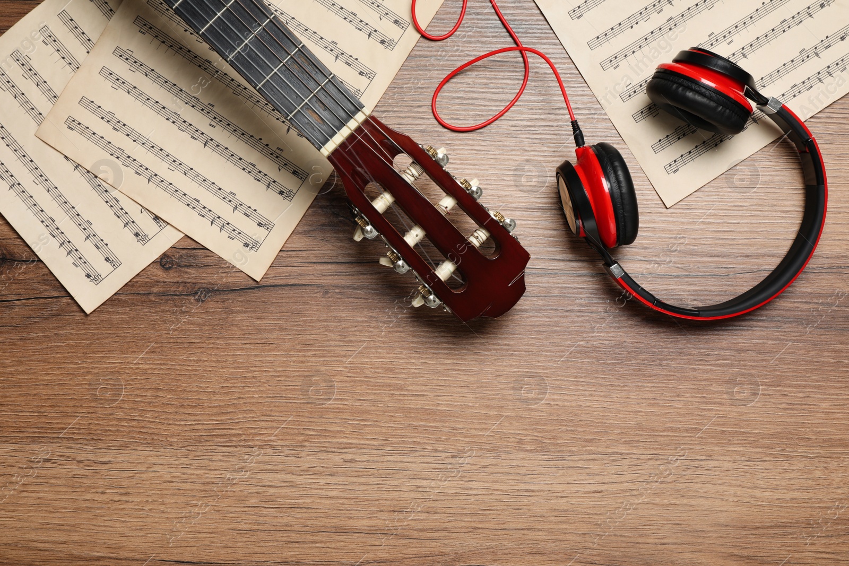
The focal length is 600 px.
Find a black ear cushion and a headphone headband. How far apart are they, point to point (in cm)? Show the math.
Black ear cushion: pixel (620, 192), depth ~ 43.9 cm
Headphone headband: pixel (789, 260), depth ~ 47.4 cm
Difference in the image plane ~ 15.4 cm
Depth difference = 47.4 - 43.9 = 3.5 cm
Distance = sqrt(difference in the image plane**2 + depth difference**2) = sqrt(15.4**2 + 3.5**2) = 15.8 cm
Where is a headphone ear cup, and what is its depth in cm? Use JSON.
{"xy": [697, 103], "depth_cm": 43.6}
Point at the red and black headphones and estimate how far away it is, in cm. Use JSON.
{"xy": [710, 111], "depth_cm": 43.7}
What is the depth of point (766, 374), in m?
0.502
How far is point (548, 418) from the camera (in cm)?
50.1
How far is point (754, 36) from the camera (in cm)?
49.7
